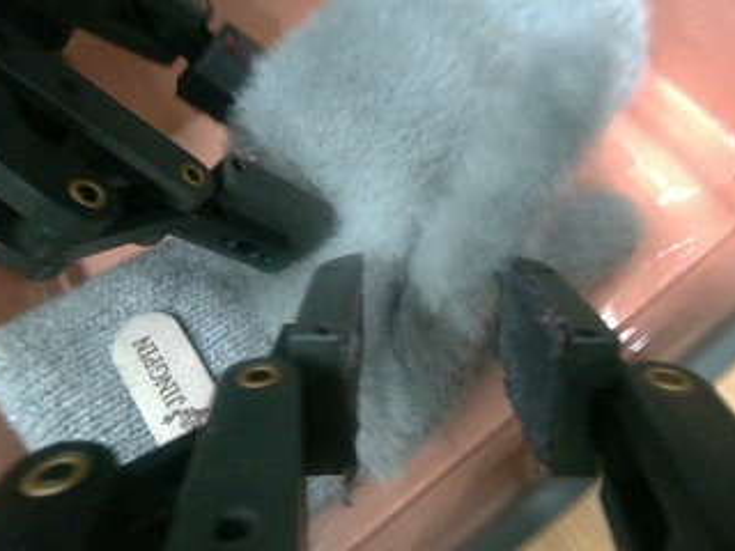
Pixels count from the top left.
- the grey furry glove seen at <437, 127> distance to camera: 12 centimeters
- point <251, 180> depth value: 11 centimeters
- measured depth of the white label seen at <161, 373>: 11 centimeters
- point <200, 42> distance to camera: 13 centimeters
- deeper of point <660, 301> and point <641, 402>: Point <660, 301>
